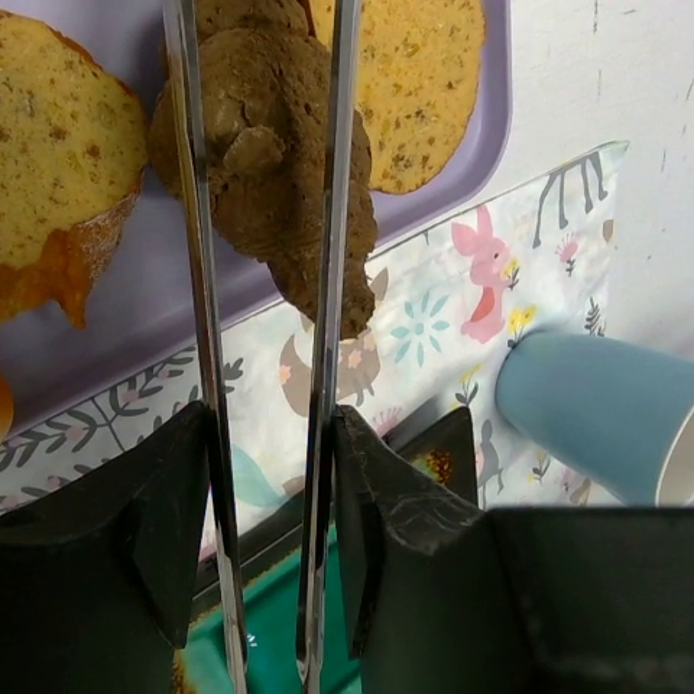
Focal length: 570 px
To hold on to the blue cup with a single half-width crop, which side should I cut away, right or left?
left

From the camera's view, to which side is the gripper displaced from the blue cup, left or right?
left

To move the lilac tray at (57, 365) off the picture by the shortest route, should it be slid right or left?
left

Could the gripper sweep through the whole left half of the photo and hit the part of the lilac tray at (57, 365)?
yes

